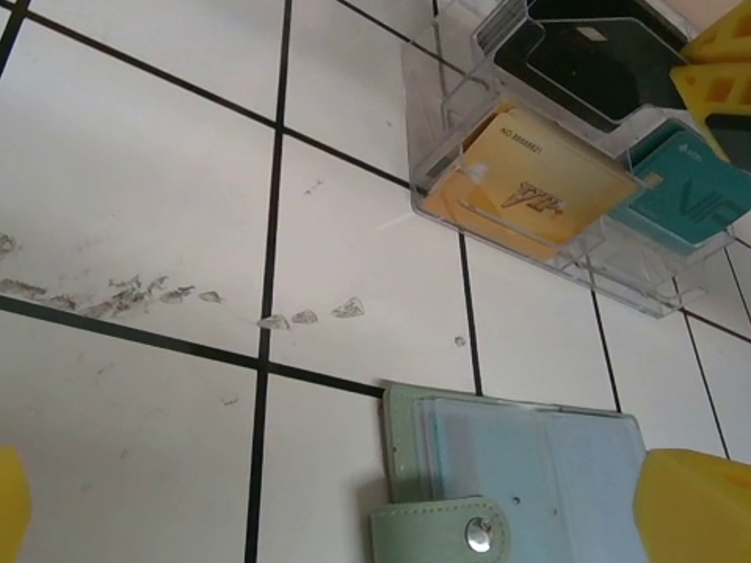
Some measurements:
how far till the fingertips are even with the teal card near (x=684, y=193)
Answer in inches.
9.2
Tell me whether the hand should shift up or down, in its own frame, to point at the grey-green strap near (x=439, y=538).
down
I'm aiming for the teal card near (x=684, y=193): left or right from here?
right
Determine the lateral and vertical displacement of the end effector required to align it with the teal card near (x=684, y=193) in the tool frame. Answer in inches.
7.3 right; 1.7 down
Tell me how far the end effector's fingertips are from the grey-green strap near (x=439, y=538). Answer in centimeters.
10.9
